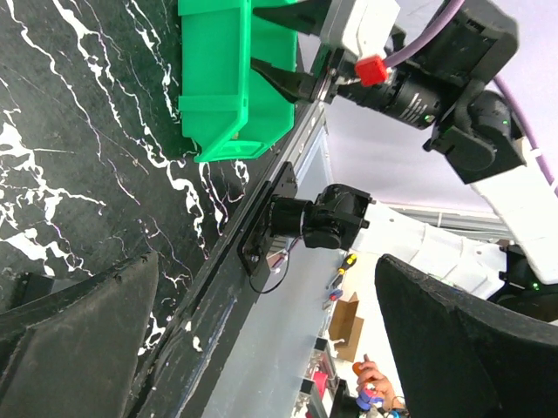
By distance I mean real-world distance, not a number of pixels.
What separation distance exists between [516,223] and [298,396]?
0.633 metres

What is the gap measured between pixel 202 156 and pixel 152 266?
0.247m

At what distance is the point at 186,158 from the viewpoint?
40.0cm

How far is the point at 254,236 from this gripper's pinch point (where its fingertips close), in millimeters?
403

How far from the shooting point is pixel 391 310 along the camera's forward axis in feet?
0.417

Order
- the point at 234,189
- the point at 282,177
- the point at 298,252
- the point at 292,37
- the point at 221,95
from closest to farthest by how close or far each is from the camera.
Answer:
the point at 221,95, the point at 292,37, the point at 234,189, the point at 282,177, the point at 298,252

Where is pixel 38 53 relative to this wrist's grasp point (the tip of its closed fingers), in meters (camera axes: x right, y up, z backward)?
(-0.154, 0.123, -0.096)

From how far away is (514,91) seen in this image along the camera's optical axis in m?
0.615

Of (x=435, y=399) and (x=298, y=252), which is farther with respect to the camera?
(x=298, y=252)

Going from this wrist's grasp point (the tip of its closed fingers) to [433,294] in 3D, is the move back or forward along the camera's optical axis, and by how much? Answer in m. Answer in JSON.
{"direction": "back", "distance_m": 0.051}

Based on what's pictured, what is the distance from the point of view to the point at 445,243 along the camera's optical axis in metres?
0.503

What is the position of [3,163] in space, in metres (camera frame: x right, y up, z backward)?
(-0.174, 0.029, -0.232)

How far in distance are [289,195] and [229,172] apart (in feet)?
0.601

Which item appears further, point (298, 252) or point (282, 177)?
point (298, 252)

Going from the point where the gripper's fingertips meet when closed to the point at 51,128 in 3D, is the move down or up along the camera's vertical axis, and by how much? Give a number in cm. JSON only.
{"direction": "up", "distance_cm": 7.6}

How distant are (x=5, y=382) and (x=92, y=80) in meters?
0.274

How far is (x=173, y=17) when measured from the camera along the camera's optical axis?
35.9 centimetres

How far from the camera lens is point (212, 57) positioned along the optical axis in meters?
0.356

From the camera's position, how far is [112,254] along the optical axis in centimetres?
32.0

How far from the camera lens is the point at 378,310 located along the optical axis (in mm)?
2558

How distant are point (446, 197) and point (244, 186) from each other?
517mm

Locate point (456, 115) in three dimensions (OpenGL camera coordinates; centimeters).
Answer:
(16.2, 8.6, -34.6)

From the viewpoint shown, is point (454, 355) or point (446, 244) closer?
point (454, 355)

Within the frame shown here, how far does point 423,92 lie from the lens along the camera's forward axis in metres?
0.354

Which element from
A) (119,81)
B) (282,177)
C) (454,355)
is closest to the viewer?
(454,355)

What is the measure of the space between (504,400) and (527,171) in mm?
365

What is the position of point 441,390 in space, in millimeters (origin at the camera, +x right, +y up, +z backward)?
(40, -44, -92)
